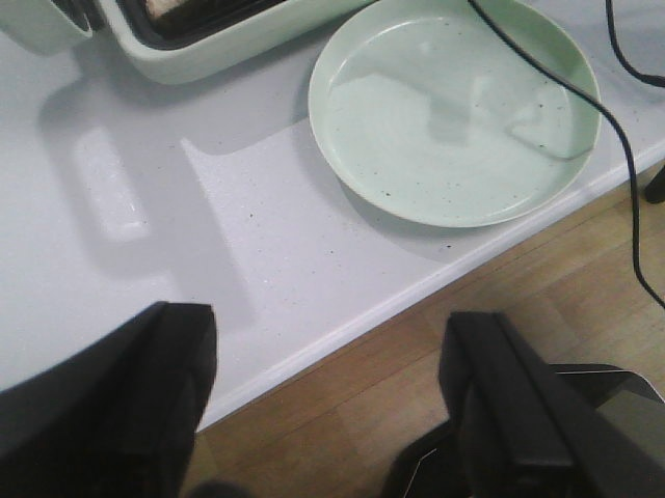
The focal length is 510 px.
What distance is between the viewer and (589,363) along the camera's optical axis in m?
1.016

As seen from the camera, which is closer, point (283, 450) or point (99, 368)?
point (99, 368)

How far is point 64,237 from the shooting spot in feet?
1.090

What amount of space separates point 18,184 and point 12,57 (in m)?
0.112

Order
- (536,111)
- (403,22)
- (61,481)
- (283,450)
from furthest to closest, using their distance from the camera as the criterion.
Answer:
(283,450)
(403,22)
(536,111)
(61,481)

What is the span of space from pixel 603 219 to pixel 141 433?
48.63 inches

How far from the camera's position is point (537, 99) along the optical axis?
34.6 cm

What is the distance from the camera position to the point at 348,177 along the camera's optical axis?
0.323m

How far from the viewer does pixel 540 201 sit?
0.307m

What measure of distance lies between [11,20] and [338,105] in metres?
0.190

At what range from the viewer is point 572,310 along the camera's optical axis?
1.067 metres

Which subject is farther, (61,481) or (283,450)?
(283,450)

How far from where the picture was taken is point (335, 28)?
0.377m

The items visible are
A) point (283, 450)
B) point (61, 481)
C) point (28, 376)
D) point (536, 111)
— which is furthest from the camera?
point (283, 450)

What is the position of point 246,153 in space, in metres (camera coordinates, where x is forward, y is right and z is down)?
(0.347, -0.059, -0.050)

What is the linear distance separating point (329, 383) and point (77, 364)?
0.987m

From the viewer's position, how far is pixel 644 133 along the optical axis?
0.338 m

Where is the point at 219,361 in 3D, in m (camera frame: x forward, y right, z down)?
(0.298, -0.066, 0.079)

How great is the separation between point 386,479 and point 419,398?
158 mm

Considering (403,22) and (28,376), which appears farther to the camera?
(403,22)

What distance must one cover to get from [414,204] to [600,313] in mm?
915

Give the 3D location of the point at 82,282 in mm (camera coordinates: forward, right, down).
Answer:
(320, -156, 35)

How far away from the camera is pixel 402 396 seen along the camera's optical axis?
39.64 inches
